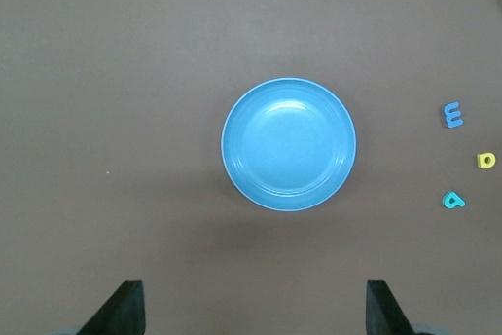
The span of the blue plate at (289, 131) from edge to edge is 0.20 metres.
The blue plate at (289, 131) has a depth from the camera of 0.57 metres.
